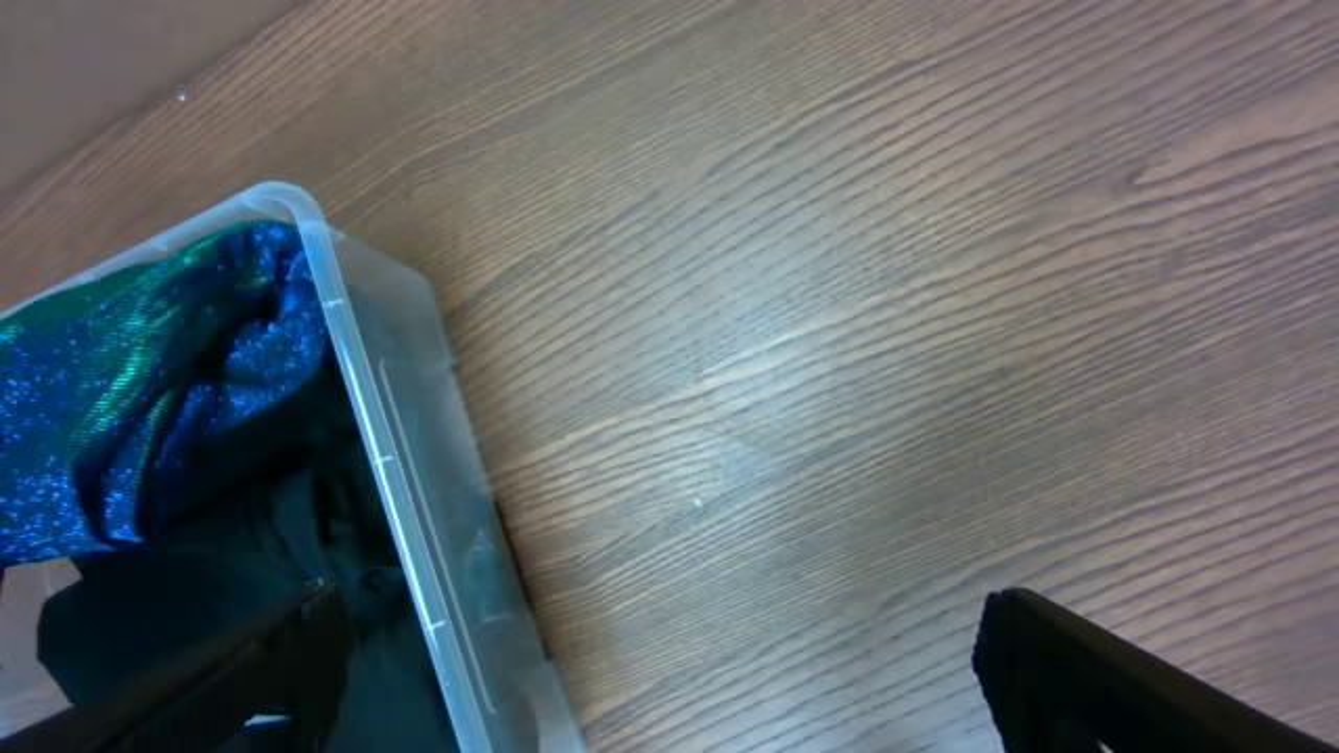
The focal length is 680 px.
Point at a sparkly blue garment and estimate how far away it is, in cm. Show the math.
Location: (155, 354)
Opposite edges: (104, 279), (189, 506)
Span in pixels = √((189 − 104)² + (506 − 279)²) = 242 px
Physical span ≈ 12.6 cm
Depth = focal length × physical span ÷ span in pixels = 680 × 12.6 ÷ 242 = 35.4 cm
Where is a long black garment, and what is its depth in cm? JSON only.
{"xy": [289, 530], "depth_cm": 36.6}
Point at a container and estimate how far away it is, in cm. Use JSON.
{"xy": [509, 710], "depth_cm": 35.6}
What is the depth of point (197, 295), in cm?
33.4
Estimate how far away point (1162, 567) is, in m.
0.366
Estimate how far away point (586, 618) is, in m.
0.435
